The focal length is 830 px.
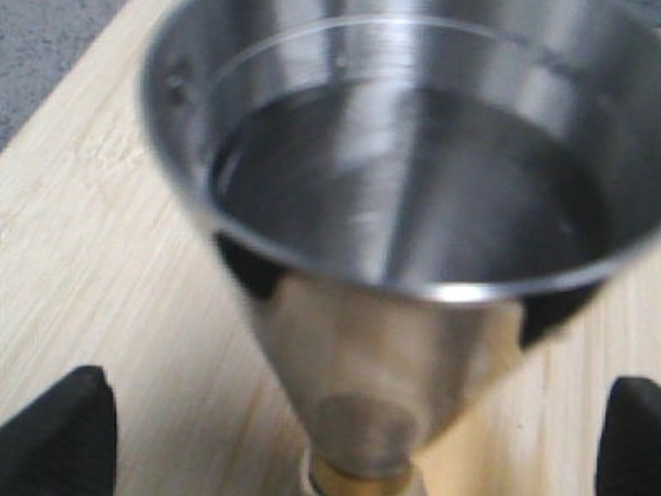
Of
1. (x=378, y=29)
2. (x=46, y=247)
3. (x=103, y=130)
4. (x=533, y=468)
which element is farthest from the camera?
(x=103, y=130)

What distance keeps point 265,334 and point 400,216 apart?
2.9 centimetres

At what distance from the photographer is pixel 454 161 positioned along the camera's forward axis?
0.379 ft

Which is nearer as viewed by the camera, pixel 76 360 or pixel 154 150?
pixel 154 150

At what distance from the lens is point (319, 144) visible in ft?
0.377

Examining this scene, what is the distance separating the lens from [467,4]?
0.108 metres

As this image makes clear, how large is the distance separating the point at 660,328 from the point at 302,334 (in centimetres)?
13.2

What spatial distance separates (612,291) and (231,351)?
92 mm

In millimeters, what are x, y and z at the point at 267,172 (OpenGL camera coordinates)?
(-9, 10, -112)

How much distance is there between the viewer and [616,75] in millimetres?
103

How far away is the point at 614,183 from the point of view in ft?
0.334

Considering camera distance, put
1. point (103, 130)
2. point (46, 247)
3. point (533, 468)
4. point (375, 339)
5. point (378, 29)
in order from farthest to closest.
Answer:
point (103, 130), point (46, 247), point (533, 468), point (378, 29), point (375, 339)

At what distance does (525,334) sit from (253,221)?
0.040m

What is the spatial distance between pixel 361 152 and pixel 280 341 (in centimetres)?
3.3

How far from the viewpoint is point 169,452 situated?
169 millimetres

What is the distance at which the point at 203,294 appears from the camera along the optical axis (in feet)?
0.640

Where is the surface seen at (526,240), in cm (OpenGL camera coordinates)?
(2.6, 0.1, -11.0)

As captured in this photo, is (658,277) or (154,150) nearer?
(154,150)

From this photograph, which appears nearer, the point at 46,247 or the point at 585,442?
the point at 585,442

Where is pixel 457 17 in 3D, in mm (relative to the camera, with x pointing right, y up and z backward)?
(17, 31, -109)

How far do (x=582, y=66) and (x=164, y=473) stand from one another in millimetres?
111

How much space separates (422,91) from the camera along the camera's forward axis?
0.115 meters

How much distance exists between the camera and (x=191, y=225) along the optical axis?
20.9 centimetres
